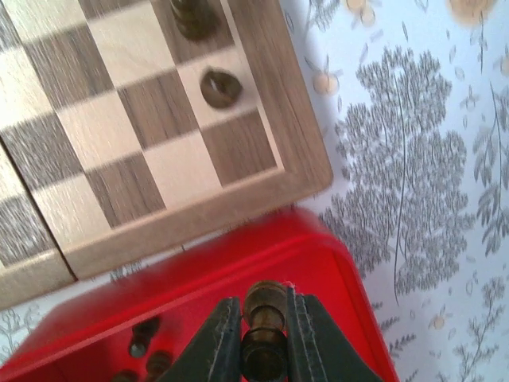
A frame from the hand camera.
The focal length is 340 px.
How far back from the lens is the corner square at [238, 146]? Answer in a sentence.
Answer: In this image, the depth of the corner square at [238, 146] is roughly 171 millimeters.
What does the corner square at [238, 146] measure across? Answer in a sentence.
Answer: Width-wise, the corner square at [238, 146] comes in at 29 millimeters.
